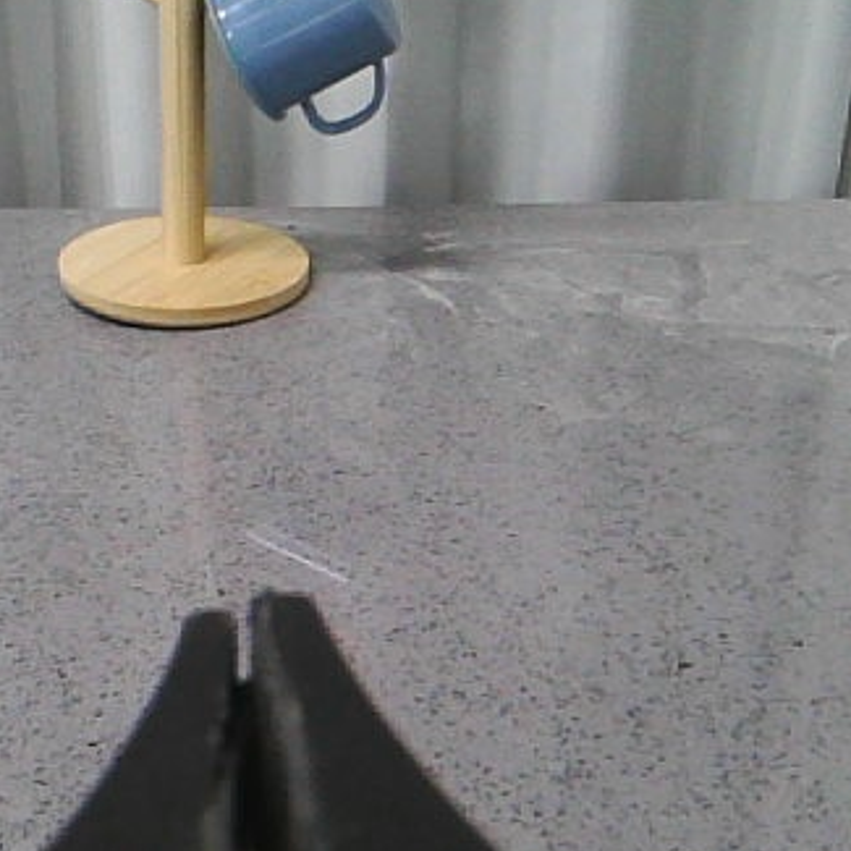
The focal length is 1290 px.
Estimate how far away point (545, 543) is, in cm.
42.5
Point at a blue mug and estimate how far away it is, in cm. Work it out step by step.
Position in the image: (307, 17)
Edges: (240, 73), (390, 0)
Size in the image = √((390 - 240)² + (73 - 0)²) = 167 px
Physical size ≈ 7.5 cm
Distance from the camera = focal length × physical size / size in the image = 1290 × 7.5 / 167 = 57.9 cm
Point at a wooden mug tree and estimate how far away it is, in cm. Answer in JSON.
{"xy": [184, 265], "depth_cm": 63.6}
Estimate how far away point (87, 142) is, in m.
0.777
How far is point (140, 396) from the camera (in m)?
0.534
